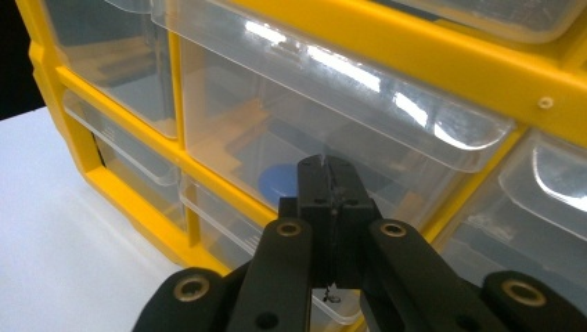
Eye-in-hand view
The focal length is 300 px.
less depth (the spot at <193, 54> vs the spot at <87, 147>):
spot at <193, 54>
viewer distance to the spot at <42, 76> (inches):
8.1
the spot at <272, 47> distance from the spot at <42, 76> (inches):
7.9
the spot at <272, 47> z distance from camera (inches):
3.7
depth of the spot at <119, 15> (inches):
5.6
